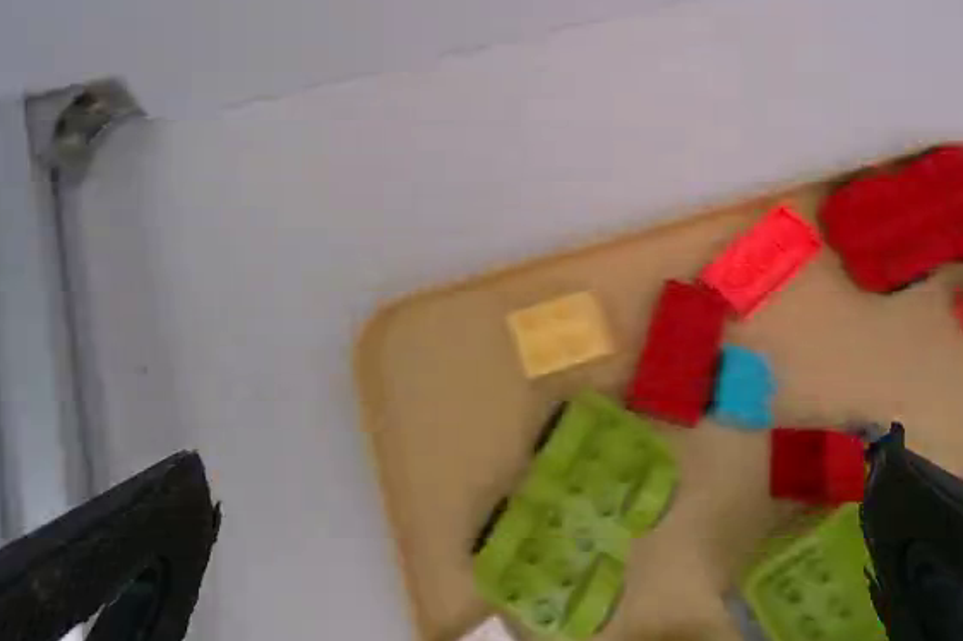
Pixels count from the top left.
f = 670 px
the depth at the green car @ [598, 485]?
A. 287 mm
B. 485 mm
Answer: A
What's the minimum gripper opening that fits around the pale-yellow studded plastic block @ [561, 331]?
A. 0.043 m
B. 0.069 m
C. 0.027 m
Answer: A
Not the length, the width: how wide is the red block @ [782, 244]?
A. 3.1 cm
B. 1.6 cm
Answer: A
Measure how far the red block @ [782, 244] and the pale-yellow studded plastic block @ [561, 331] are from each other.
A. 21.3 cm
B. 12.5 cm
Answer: B
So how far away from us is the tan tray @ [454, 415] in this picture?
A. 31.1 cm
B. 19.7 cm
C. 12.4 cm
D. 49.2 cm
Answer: A
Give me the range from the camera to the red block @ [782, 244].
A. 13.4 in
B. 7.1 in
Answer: A
